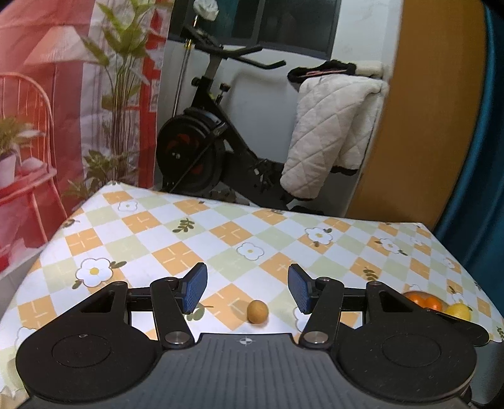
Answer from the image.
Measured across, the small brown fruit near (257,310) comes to 2.6 centimetres.
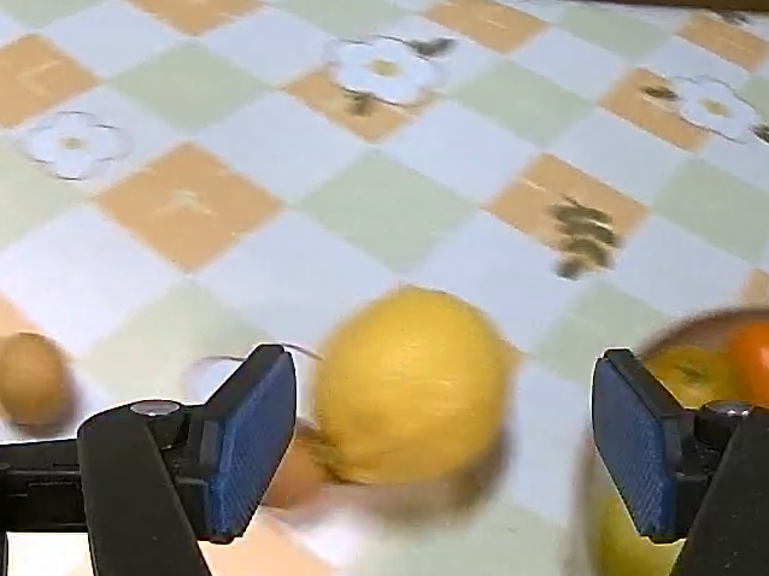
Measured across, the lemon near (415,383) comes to 5.7 centimetres.
